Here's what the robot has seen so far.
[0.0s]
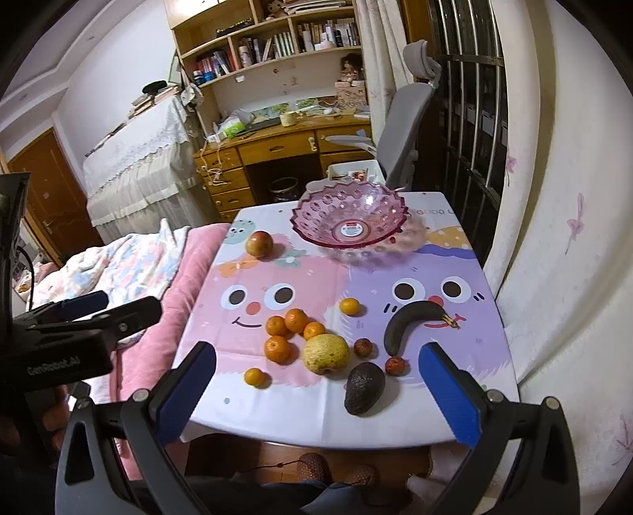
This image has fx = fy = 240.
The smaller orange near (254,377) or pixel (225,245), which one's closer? smaller orange near (254,377)
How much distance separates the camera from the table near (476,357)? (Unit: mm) 335
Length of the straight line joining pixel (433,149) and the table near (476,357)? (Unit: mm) 919
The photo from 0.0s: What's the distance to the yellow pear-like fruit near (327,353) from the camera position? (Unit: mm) 339
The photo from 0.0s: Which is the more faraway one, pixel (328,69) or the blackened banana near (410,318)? pixel (328,69)
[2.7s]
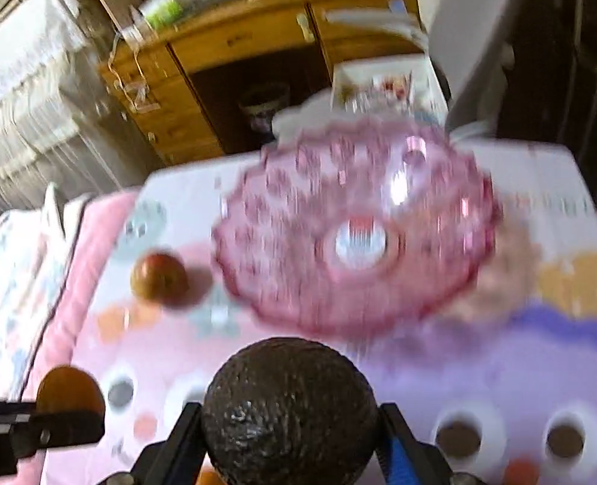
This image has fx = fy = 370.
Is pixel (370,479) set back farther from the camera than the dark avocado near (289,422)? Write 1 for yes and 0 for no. 1
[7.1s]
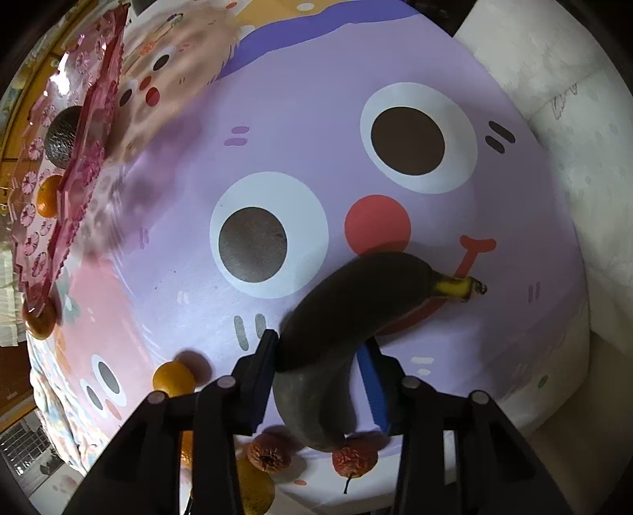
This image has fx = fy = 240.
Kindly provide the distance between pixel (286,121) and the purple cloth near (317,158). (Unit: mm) 29
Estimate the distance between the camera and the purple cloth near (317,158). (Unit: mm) 112
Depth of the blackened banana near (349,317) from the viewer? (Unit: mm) 101
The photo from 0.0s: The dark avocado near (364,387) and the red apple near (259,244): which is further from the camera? red apple
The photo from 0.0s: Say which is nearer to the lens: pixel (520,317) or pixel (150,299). pixel (150,299)
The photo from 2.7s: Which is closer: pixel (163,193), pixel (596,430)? pixel (596,430)
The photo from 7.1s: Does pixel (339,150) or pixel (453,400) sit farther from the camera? pixel (339,150)
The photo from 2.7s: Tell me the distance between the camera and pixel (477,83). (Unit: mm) 473
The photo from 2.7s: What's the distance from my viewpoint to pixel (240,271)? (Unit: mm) 347
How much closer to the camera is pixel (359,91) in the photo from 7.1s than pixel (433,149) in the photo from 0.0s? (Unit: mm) 785
